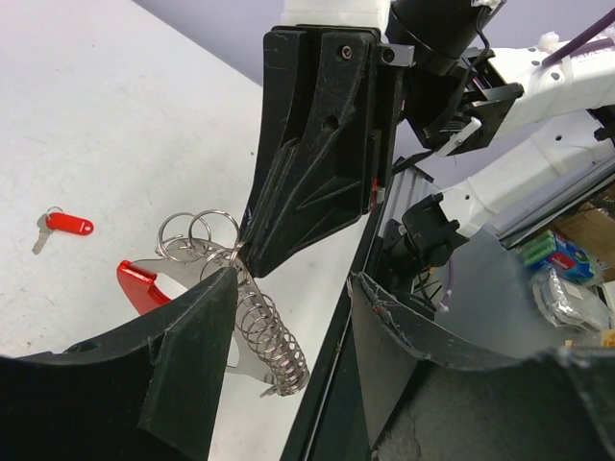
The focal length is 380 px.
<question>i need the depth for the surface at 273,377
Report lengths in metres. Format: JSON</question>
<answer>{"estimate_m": 0.222}</answer>
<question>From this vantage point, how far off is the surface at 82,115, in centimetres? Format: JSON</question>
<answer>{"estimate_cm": 53.0}</answer>
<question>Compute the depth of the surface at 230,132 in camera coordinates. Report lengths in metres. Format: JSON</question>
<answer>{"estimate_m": 0.649}</answer>
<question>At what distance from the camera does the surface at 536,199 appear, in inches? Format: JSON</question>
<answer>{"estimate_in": 30.8}</answer>
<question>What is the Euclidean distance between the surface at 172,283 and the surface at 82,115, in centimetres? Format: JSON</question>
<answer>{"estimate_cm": 28.7}</answer>
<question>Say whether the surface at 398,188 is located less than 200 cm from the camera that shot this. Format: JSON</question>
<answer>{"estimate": true}</answer>
